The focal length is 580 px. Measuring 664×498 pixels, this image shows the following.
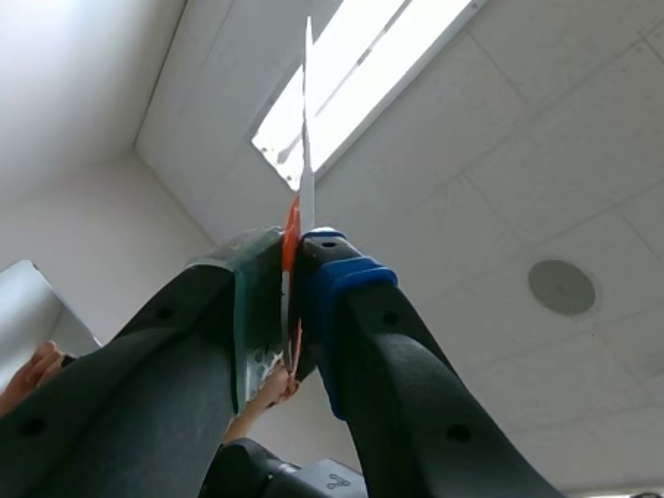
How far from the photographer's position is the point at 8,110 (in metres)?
1.727

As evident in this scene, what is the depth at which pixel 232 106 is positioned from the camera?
6.490 feet

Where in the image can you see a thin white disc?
(307,105)

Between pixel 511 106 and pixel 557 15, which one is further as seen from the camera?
pixel 511 106

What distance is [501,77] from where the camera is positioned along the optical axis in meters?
1.302

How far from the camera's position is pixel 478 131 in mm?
1420

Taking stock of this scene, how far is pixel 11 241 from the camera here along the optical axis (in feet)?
7.286

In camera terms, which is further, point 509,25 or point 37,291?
point 37,291

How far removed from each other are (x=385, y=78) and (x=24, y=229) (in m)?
1.578

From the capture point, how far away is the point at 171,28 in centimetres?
195.4

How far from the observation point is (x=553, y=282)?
1519mm

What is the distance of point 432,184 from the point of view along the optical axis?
1599 millimetres

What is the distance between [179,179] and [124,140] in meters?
0.282

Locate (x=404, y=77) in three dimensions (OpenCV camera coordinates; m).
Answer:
(0.187, -0.442, 1.458)

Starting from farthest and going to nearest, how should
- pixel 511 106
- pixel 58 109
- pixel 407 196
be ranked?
pixel 58 109
pixel 407 196
pixel 511 106

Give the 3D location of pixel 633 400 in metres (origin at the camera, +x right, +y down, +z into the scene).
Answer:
(0.837, 0.420, 1.568)

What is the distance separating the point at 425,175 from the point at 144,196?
142.3cm

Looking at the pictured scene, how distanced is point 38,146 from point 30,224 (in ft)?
1.316
